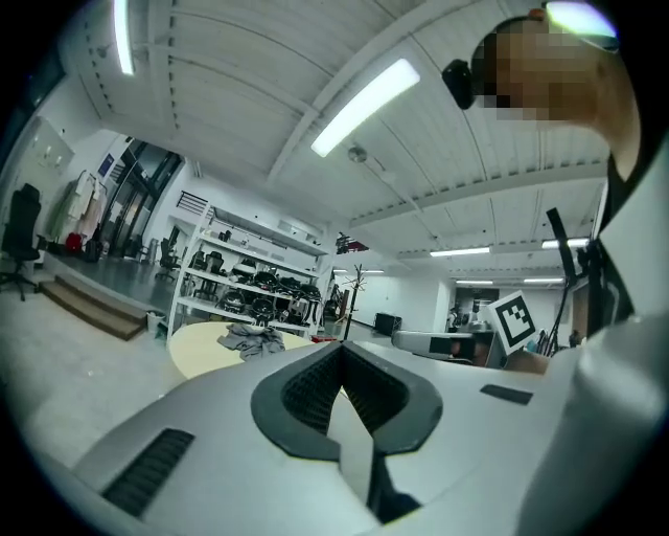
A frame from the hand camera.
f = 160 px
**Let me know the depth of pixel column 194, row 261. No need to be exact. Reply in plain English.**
1.7 m from the camera.

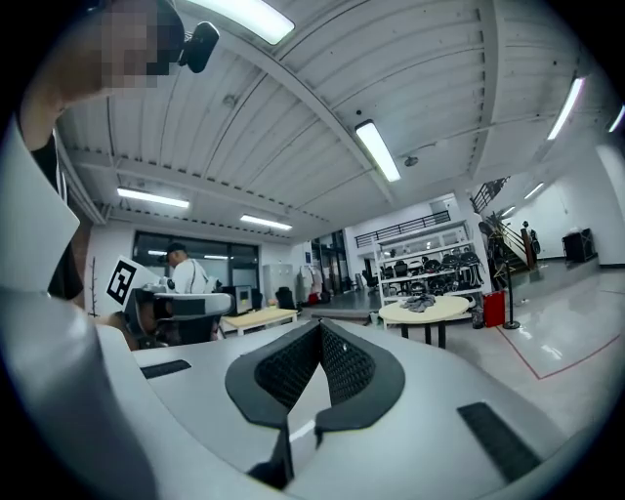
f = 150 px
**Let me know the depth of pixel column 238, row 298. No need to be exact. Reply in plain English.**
2.0 m from the camera.

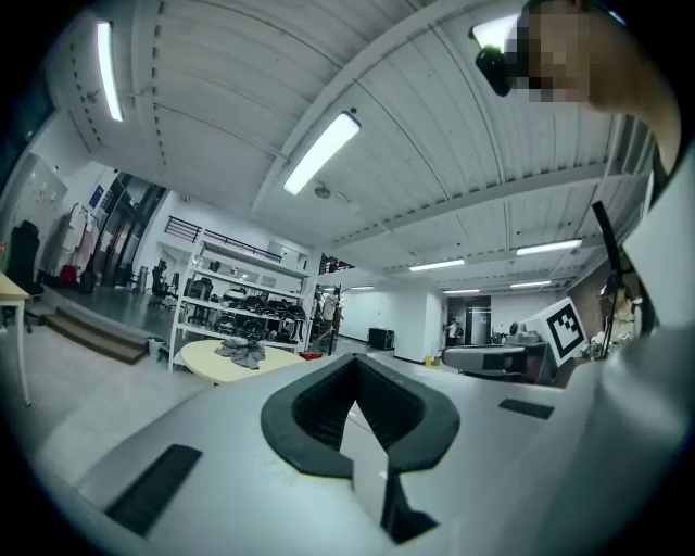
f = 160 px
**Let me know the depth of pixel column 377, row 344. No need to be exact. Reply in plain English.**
5.2 m from the camera.

